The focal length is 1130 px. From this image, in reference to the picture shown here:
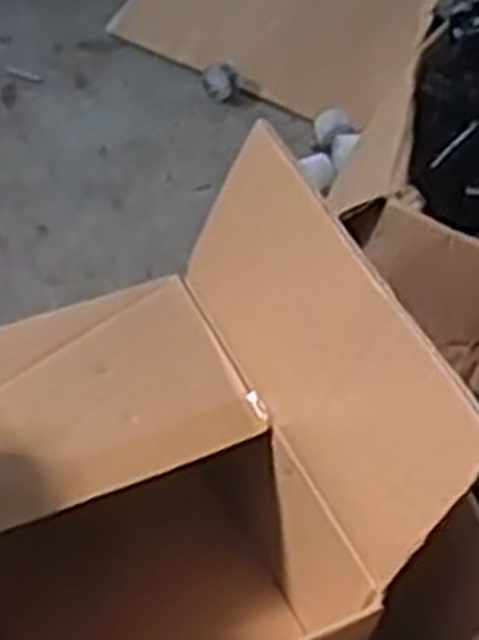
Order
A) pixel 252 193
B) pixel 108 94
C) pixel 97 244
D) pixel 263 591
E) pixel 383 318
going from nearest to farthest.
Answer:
pixel 383 318
pixel 252 193
pixel 263 591
pixel 97 244
pixel 108 94

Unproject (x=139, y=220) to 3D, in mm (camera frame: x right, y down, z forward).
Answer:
(-89, -88, 1004)

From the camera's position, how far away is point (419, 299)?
0.912 metres

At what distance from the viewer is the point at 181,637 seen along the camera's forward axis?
2.485ft

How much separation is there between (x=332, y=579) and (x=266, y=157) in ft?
0.866

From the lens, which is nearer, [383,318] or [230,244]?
[383,318]

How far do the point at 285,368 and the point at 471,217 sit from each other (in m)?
0.254

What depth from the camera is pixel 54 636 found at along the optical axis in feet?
2.394

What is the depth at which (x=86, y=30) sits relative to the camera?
3.847 ft

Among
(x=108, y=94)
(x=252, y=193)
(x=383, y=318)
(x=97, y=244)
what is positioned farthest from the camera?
(x=108, y=94)

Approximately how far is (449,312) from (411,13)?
41.0 centimetres

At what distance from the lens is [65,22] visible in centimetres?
117.4

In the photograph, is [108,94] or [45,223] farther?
[108,94]

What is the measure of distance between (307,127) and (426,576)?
1.692ft

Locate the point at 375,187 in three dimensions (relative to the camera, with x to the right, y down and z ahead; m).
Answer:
(0.108, -0.106, 0.916)

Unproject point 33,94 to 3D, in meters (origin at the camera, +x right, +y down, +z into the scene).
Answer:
(-0.201, -0.221, 1.101)

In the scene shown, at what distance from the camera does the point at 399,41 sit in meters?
1.158

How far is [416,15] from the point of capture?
1173 mm

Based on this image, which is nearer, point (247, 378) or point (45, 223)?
point (247, 378)

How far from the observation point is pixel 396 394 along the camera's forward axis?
62.4 centimetres

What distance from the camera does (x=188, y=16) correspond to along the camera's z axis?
3.879ft

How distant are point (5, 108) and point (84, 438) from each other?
0.490m

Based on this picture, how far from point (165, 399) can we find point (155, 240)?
28.8 centimetres
